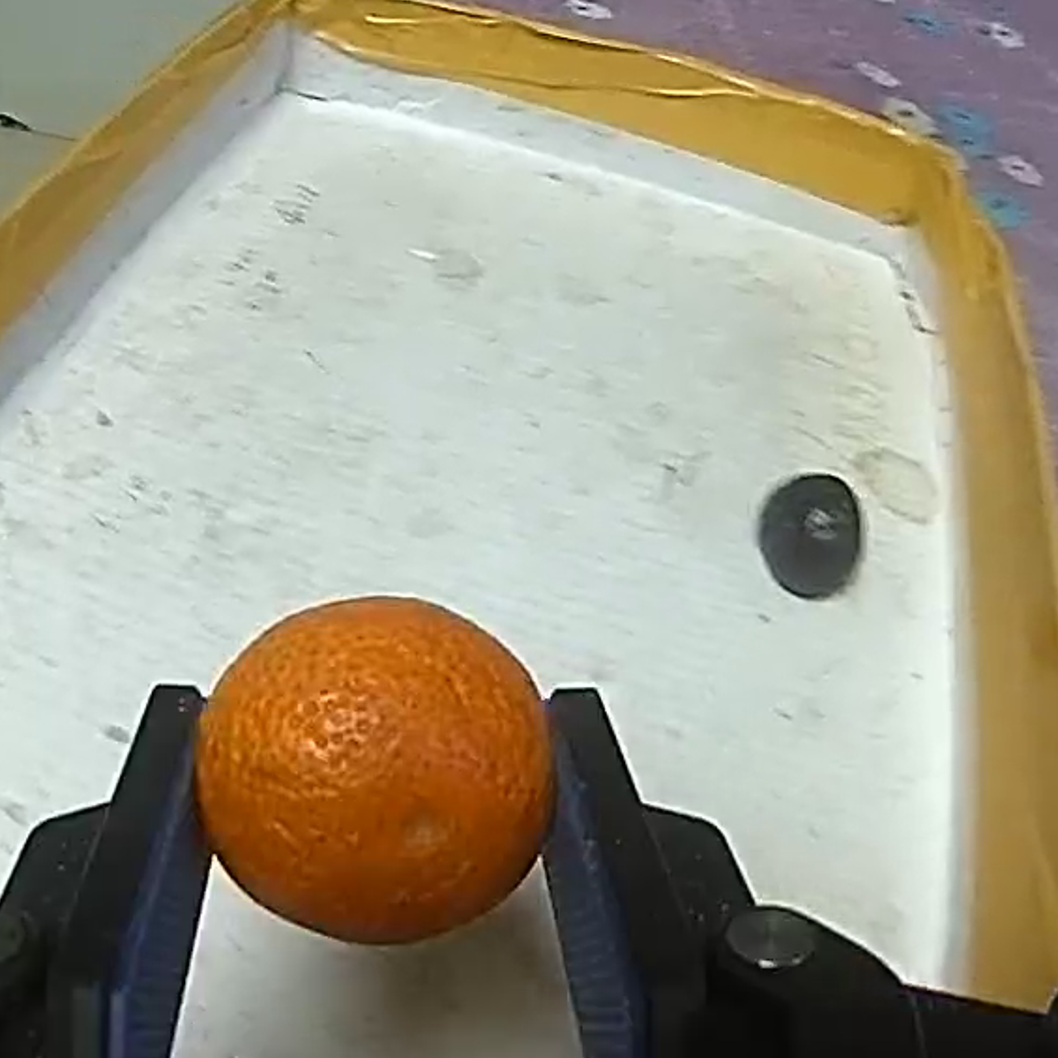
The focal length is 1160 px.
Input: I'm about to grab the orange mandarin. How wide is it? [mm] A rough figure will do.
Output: 33
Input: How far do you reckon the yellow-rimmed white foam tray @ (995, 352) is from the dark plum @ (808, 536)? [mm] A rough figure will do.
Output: 79
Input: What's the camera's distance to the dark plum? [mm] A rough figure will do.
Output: 225
